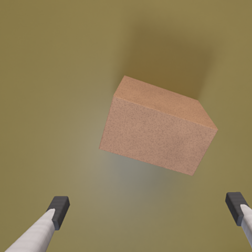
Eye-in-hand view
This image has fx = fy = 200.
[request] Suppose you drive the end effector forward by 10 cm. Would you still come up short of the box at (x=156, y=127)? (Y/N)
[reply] N
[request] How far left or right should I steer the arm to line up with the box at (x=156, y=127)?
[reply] 1.1 cm right or so.
